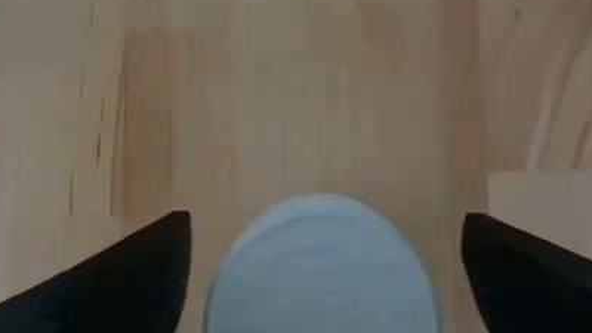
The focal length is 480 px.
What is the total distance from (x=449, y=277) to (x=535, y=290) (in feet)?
0.32

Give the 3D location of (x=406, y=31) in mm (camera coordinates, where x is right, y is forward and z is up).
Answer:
(43, 184, 52)

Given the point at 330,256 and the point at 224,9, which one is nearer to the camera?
the point at 330,256

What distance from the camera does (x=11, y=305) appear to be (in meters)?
0.06

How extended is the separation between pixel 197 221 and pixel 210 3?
8.6 cm

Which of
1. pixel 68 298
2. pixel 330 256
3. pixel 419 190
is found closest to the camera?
pixel 68 298

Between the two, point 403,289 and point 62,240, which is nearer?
point 403,289

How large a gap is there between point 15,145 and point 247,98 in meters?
0.09

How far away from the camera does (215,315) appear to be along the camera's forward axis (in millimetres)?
86

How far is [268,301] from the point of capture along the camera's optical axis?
86 millimetres

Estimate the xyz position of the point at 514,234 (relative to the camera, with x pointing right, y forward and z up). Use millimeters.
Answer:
(43, 94, -13)

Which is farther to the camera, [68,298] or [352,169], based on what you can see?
[352,169]

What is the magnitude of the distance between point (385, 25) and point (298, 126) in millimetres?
52

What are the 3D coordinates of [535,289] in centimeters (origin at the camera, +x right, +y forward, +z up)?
(4.1, 8.2, -2.1)

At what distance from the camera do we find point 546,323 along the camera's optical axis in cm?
8.0

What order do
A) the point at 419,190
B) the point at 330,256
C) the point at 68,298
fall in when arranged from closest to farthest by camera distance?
the point at 68,298
the point at 330,256
the point at 419,190

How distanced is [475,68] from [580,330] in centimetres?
12.8

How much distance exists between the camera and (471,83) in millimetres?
181

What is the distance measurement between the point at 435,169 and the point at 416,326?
0.338 ft

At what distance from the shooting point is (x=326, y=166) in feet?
0.60

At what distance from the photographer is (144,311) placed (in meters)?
0.08

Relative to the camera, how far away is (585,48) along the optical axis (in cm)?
18.1

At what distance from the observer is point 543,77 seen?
0.592 feet
